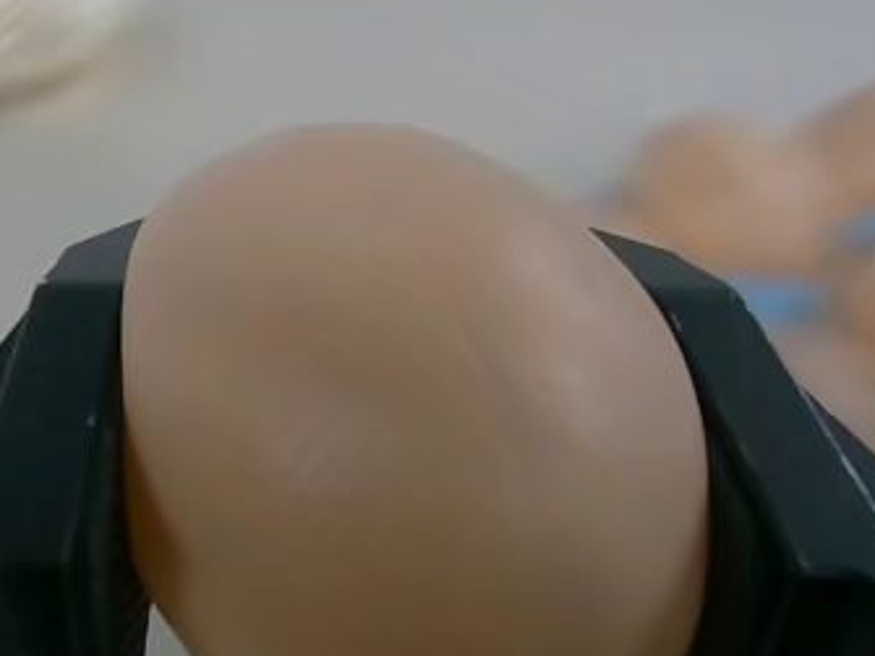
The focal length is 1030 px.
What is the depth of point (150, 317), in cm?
6.8
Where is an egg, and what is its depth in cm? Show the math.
Position in the image: (419, 440)
Edge pixels: (126, 461), (703, 461)
Apparent span = 703 - 126 = 577 px
Physical span ~ 3.6 cm
Depth = focal length * physical span / apparent span = 1030 * 3.6 / 577 = 6.4 cm
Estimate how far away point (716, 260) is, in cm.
18.3
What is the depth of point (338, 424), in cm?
6.0
